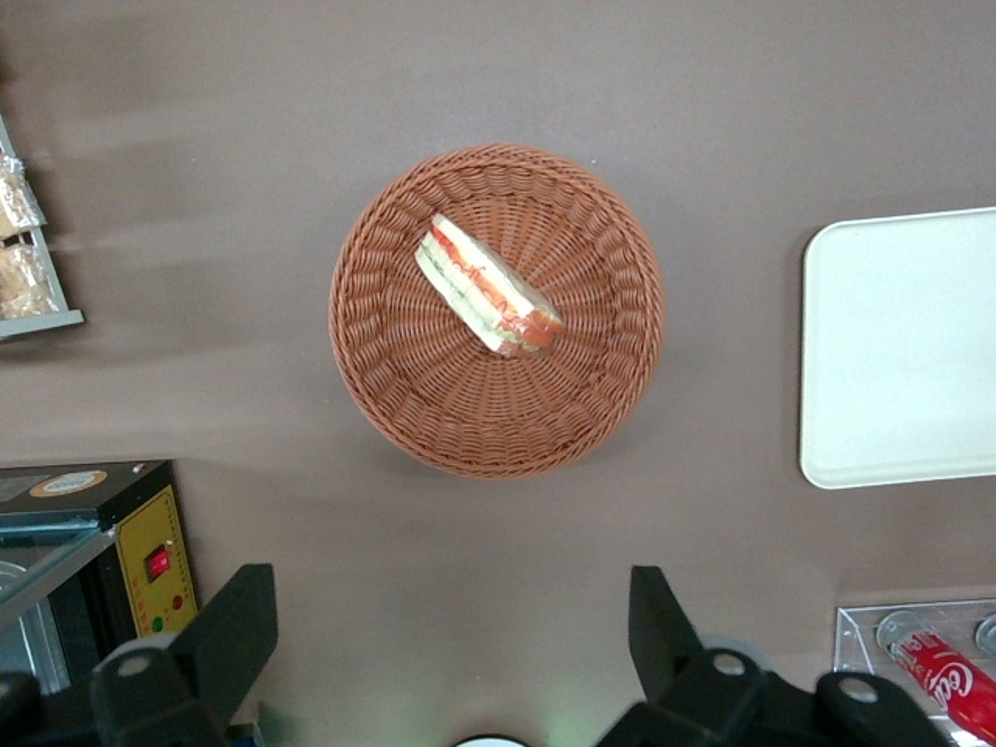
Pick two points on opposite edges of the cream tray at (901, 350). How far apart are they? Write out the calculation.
True size ~ 26.7 cm
Edge pixels: (897, 217), (897, 483)
Apparent size = 483 - 217 = 266 px
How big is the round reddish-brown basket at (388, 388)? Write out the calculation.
True size ~ 29.2 cm
Edge pixels: (378, 430), (614, 194)
Apparent size = sqrt((614 - 378)**2 + (430 - 194)**2) = 334 px
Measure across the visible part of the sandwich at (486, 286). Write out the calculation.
True size ~ 5.6 cm
Edge pixels: (459, 318), (506, 265)
Apparent size = sqrt((506 - 459)**2 + (318 - 265)**2) = 71 px
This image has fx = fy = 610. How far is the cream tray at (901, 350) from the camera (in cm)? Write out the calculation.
Depth = focal length * true size / apparent size = 610 * 26.7 / 266 = 61.2 cm
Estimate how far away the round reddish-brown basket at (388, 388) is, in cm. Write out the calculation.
Depth = focal length * true size / apparent size = 610 * 29.2 / 334 = 53.3 cm
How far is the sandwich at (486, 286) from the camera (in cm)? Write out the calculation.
Depth = focal length * true size / apparent size = 610 * 5.6 / 71 = 48.1 cm
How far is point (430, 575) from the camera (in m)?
0.649
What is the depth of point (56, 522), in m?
0.507
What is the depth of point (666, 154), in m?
0.548
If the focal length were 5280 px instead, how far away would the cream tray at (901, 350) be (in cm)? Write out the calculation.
Depth = focal length * true size / apparent size = 5280 * 26.7 / 266 = 530.0 cm
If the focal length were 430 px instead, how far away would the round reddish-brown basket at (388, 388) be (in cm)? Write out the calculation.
Depth = focal length * true size / apparent size = 430 * 29.2 / 334 = 37.6 cm
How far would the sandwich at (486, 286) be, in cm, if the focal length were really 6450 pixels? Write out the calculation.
Depth = focal length * true size / apparent size = 6450 * 5.6 / 71 = 508.7 cm
